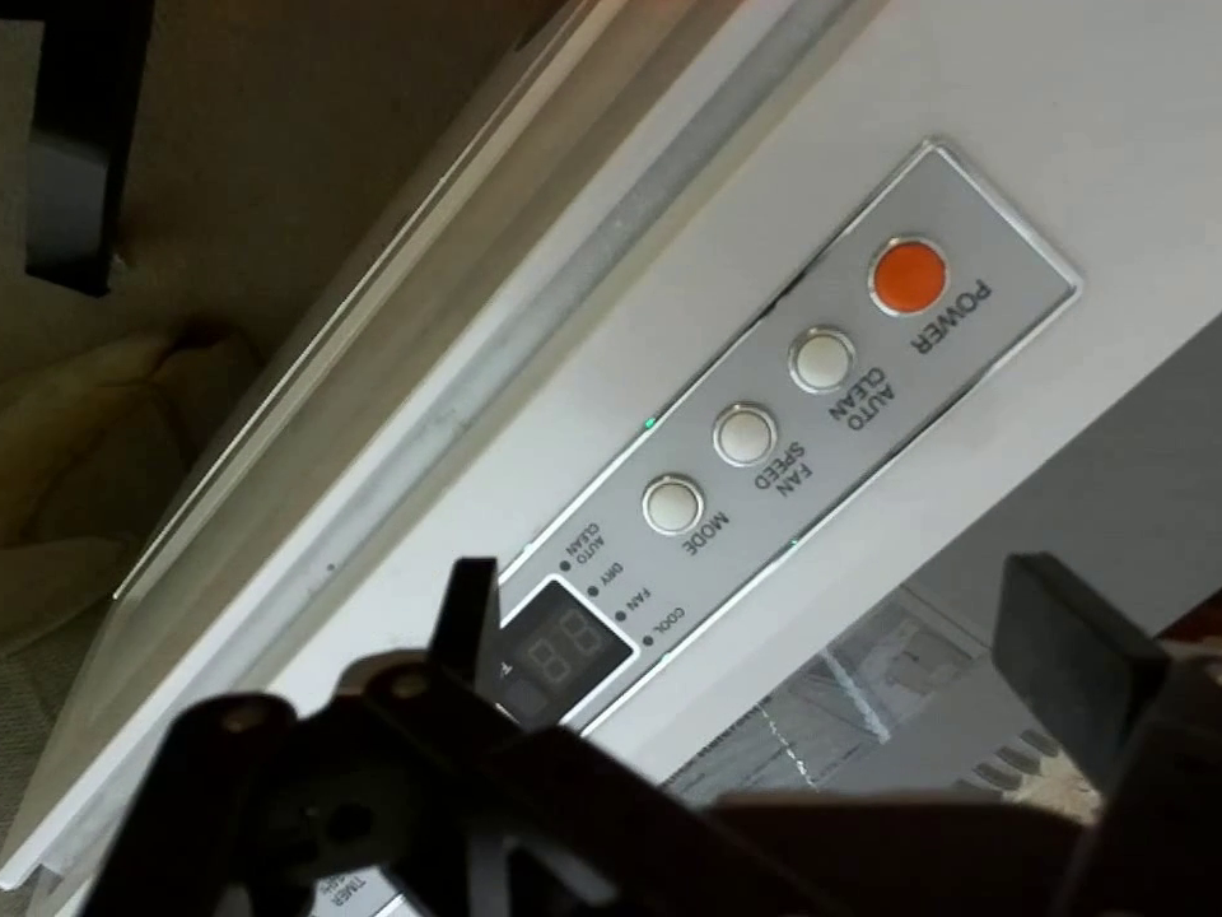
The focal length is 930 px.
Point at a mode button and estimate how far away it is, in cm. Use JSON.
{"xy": [675, 504], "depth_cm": 23.5}
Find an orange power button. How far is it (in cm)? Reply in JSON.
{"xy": [909, 277], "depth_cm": 21.0}
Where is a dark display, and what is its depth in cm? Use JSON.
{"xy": [555, 650], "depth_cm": 25.3}
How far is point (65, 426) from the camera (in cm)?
82.9
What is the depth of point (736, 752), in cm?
30.0
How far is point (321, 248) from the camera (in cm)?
103.3
